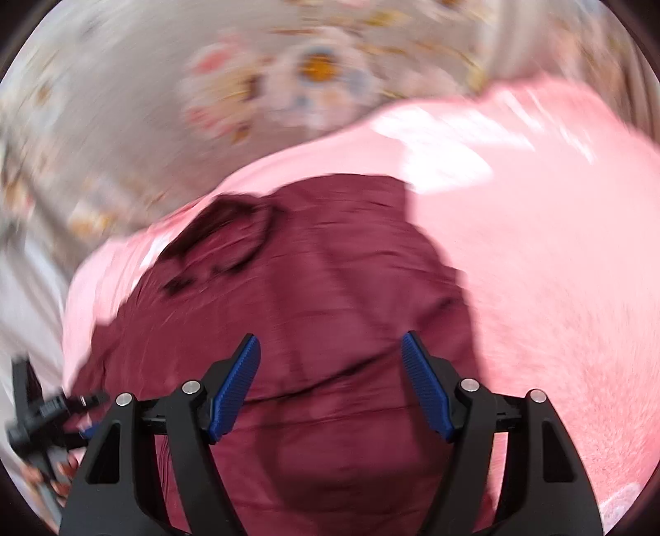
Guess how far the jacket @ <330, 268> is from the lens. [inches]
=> Estimated at 8.5 inches.
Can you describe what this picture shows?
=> A dark red garment lies on a fuzzy pink blanket in front of a floral cloth, with black gripper jaws with blue pads in the foreground and another gripper at the left edge.
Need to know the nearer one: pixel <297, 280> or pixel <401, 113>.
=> That's pixel <297, 280>.
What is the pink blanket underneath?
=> A dark red jacket
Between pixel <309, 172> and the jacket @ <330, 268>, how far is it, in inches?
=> About 8.3 inches apart.
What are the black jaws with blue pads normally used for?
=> Gripping and picking up objects
